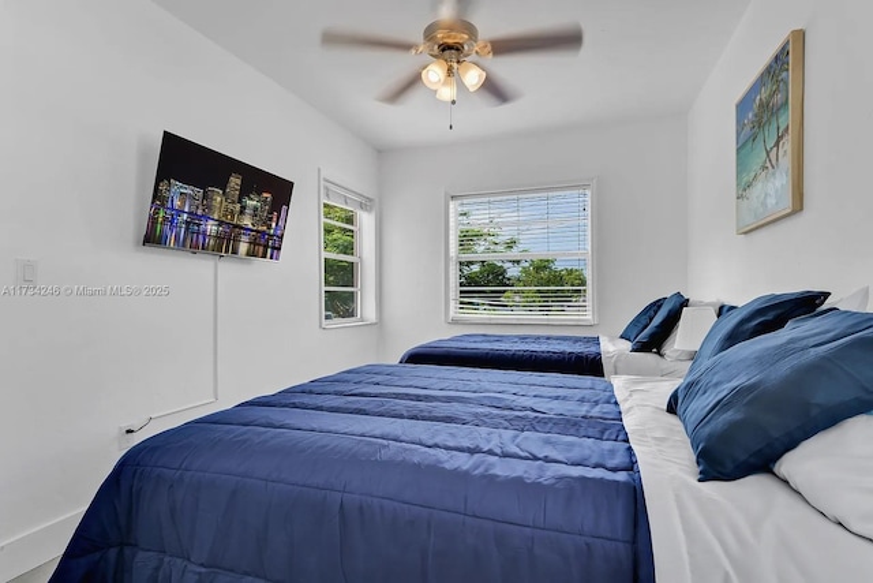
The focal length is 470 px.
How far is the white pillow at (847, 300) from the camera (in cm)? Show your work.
Opposite edges: (821, 308), (869, 290)
Physical size ≈ 15.4 cm
Apparent size = √((869 − 821)² + (308 − 290)²) = 51 px
Depth = focal length × physical size ÷ apparent size = 470 × 15.4 ÷ 51 = 141.9 cm
